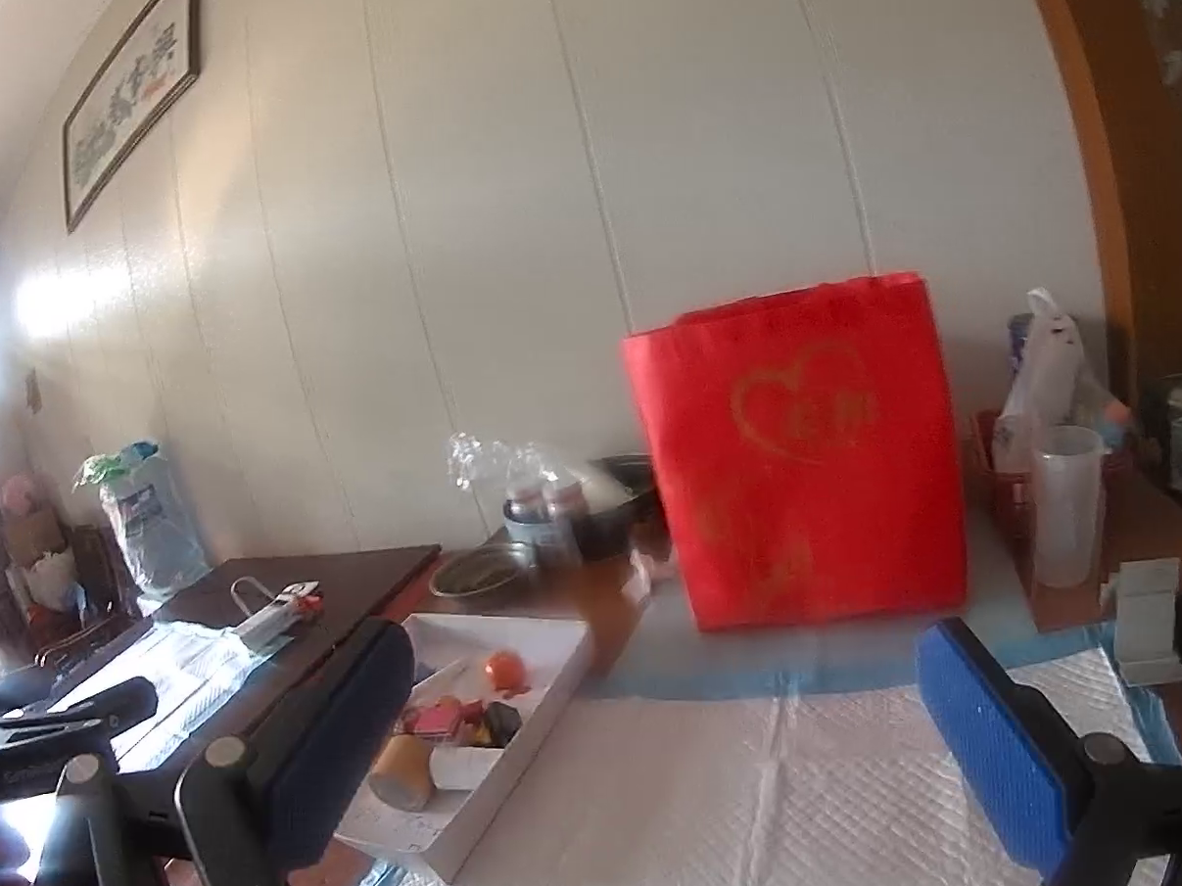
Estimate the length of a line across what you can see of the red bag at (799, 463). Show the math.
Real size: about 25.4 cm
Opposite edges: (660, 491), (955, 433)
Apparent size = sqrt((955 - 660)^2 + (491 - 433)^2) = 301 px
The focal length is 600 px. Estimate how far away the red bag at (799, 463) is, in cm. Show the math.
Distance from the camera = focal length * real size / apparent size = 600 * 25.4 / 301 = 50.6 cm
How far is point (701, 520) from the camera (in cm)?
51.9
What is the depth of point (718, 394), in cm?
47.5
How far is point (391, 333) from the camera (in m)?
1.07
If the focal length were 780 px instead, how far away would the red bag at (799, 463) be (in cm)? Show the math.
Distance from the camera = focal length * real size / apparent size = 780 * 25.4 / 301 = 65.8 cm
